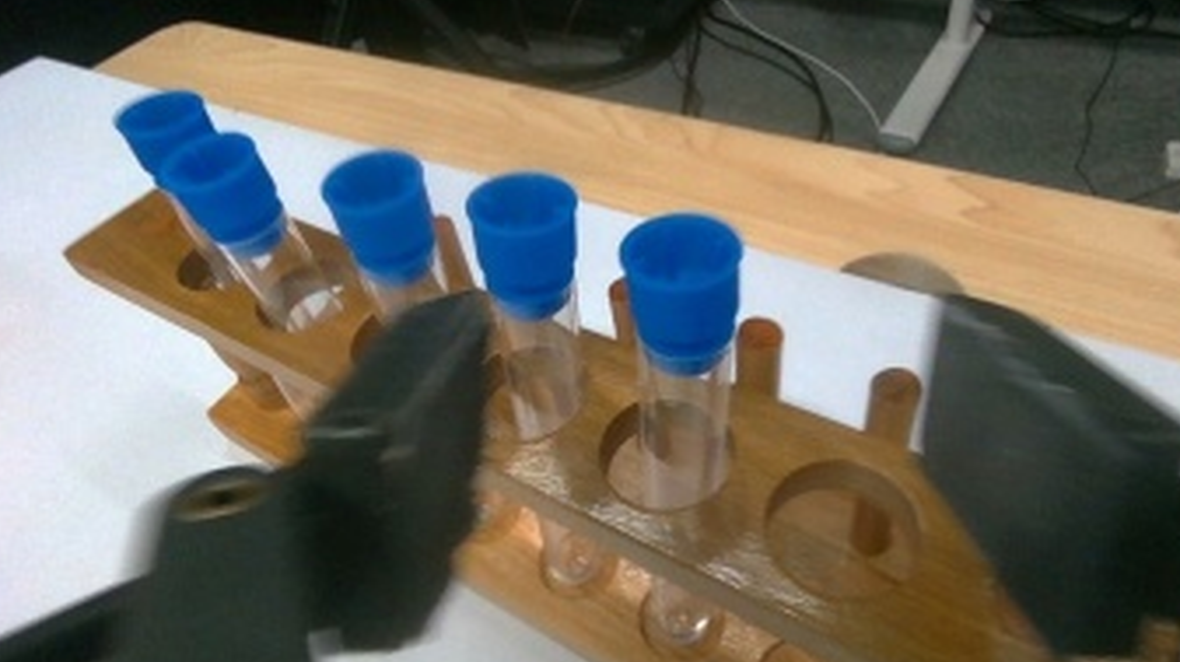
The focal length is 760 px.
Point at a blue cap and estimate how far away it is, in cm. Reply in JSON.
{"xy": [684, 246], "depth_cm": 10.8}
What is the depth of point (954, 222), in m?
0.309
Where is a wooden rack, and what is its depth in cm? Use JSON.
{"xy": [873, 635], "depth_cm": 10.5}
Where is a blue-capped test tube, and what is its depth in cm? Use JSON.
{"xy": [376, 194], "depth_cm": 12.6}
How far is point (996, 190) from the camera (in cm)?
31.9
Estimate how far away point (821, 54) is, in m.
1.600
